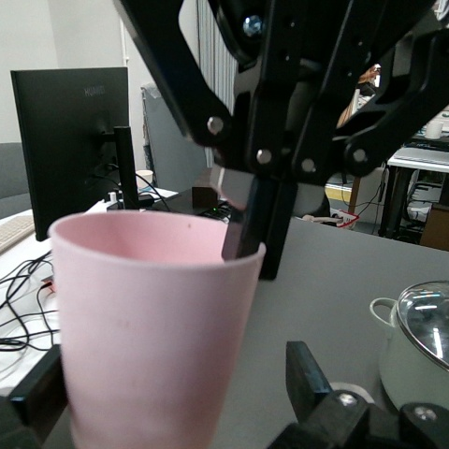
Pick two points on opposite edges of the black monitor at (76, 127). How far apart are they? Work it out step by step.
Real span: about 31.1 cm
Endpoints: (68, 69), (89, 207)
Apparent span = sqrt((89 - 68)^2 + (207 - 69)^2) = 140 px
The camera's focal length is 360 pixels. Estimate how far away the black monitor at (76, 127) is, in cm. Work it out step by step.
Depth = focal length * real span / apparent span = 360 * 31.1 / 140 = 80.0 cm
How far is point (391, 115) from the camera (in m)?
0.154
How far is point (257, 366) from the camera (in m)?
0.608
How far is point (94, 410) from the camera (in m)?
0.126
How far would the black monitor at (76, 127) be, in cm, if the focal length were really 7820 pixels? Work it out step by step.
Depth = focal length * real span / apparent span = 7820 * 31.1 / 140 = 1737.2 cm
